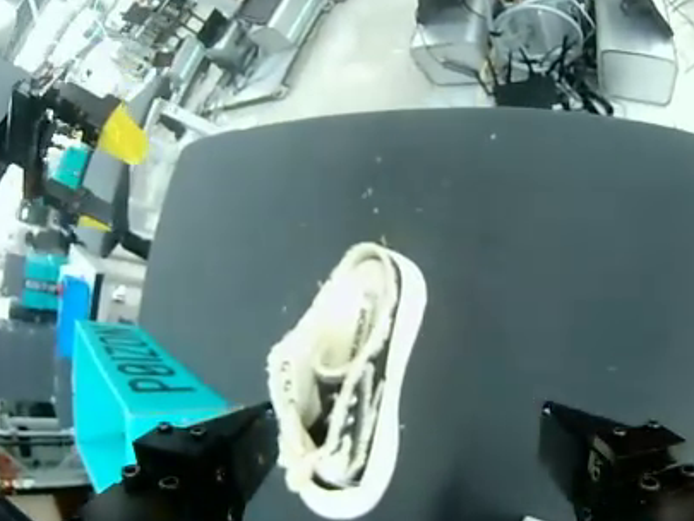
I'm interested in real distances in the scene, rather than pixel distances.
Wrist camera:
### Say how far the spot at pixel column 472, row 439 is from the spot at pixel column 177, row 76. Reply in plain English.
Estimated: 342.5 centimetres.

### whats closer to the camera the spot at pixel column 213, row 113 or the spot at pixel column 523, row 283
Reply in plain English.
The spot at pixel column 523, row 283 is closer to the camera.

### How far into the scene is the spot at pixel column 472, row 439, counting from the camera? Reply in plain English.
I'd say 26.4 centimetres.

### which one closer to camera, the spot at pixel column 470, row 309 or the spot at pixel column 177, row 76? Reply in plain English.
The spot at pixel column 470, row 309 is closer.

